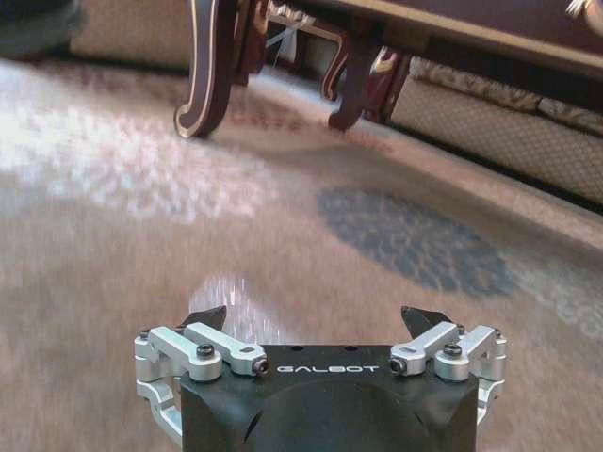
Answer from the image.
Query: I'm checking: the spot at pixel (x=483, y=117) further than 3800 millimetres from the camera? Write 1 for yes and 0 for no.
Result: 0
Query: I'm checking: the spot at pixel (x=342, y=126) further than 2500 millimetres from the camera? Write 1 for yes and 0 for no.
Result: 0
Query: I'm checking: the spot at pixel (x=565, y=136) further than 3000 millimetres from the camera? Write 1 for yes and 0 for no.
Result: 0
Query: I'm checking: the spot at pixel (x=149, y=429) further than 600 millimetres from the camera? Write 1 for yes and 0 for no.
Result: 0
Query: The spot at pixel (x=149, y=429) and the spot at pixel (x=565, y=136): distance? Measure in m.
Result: Around 1.813 metres.
